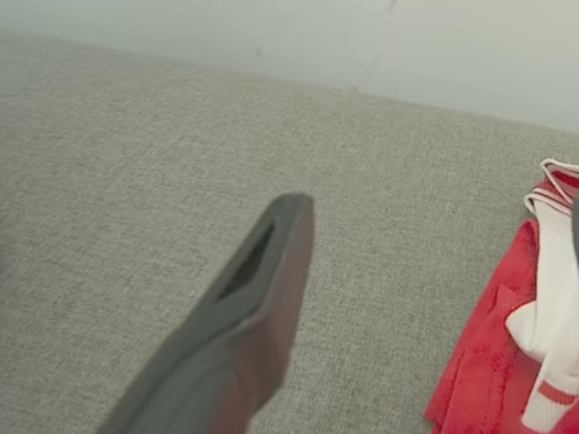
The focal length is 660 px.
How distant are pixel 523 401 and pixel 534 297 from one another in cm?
4.6

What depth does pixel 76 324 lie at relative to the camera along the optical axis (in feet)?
0.86

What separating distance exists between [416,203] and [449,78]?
28.1 centimetres

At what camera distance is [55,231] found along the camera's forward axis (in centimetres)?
29.9

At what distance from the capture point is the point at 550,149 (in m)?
0.36

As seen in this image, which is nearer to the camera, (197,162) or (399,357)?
(399,357)

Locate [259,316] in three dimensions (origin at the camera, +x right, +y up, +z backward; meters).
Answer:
(-0.003, -0.012, -0.089)

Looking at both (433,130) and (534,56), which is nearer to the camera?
(433,130)

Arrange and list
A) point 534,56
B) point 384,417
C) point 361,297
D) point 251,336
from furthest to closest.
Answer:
point 534,56
point 361,297
point 384,417
point 251,336

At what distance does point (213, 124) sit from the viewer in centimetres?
37.1

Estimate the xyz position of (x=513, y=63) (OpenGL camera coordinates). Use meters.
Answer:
(0.186, 0.130, -0.525)

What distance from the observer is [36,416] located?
0.776 feet

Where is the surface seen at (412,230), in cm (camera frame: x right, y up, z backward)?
(5.5, -0.7, -29.7)

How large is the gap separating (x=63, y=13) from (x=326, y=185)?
425 millimetres

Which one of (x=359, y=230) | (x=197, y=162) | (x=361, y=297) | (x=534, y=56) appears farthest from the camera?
(x=534, y=56)

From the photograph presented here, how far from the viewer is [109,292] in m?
0.27

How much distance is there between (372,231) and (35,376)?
0.440 ft

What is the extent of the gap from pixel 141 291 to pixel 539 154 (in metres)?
0.22

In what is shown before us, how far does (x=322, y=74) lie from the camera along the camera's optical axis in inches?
23.47

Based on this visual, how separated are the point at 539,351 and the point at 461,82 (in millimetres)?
384

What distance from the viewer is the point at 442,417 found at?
0.706ft

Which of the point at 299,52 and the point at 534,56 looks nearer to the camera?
the point at 534,56

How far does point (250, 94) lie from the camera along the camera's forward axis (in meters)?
0.41
